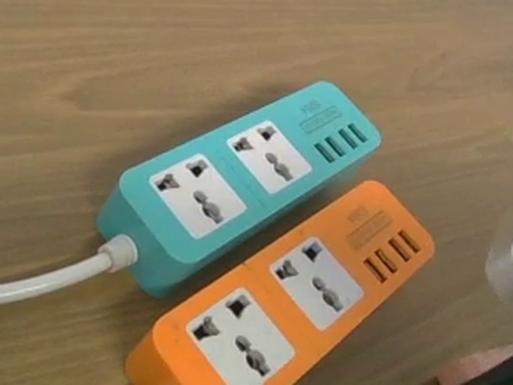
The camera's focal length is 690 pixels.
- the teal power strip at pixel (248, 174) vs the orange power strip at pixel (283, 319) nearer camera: The orange power strip.
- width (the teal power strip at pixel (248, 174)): 5.0 cm.
